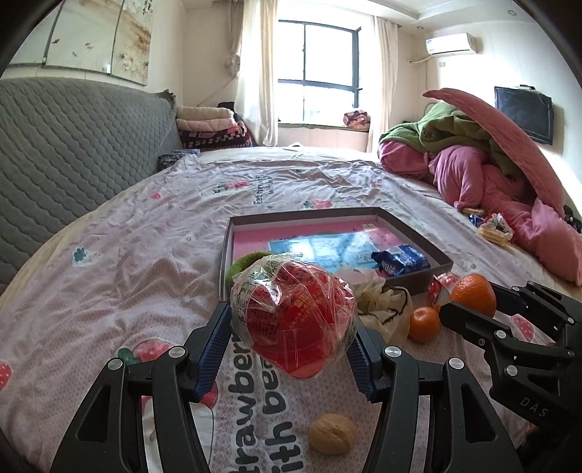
> What's the camera depth reading for the surface at (427,132)?
75 cm.
> What's the camera depth reading for the surface at (254,333)?
9 cm.
> What's the camera depth reading for the surface at (255,153)?
135 cm.
